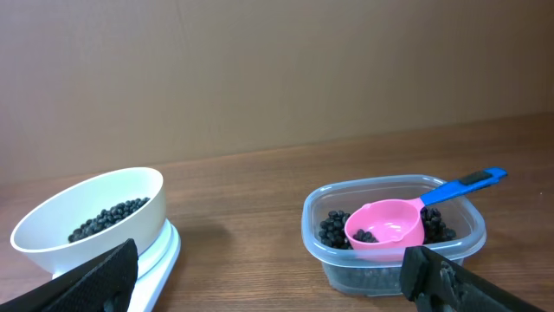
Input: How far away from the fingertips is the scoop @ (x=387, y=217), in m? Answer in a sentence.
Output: The Euclidean distance from the gripper fingertips to the scoop @ (x=387, y=217) is 0.229 m.
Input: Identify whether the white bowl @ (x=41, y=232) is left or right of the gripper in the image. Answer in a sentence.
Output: The lateral correction needed for the white bowl @ (x=41, y=232) is to the left.
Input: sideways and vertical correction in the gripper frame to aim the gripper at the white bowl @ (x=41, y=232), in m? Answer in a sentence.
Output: The alignment correction needed for the white bowl @ (x=41, y=232) in the end effector's frame is 0.285 m to the left and 0.155 m down.
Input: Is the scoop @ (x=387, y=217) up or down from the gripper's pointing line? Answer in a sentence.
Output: In the tool frame, the vertical direction toward the scoop @ (x=387, y=217) is down.
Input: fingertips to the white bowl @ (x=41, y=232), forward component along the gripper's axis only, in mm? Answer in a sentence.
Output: Projected onto the approach axis, the distance from the fingertips to the white bowl @ (x=41, y=232) comes to 195 mm.
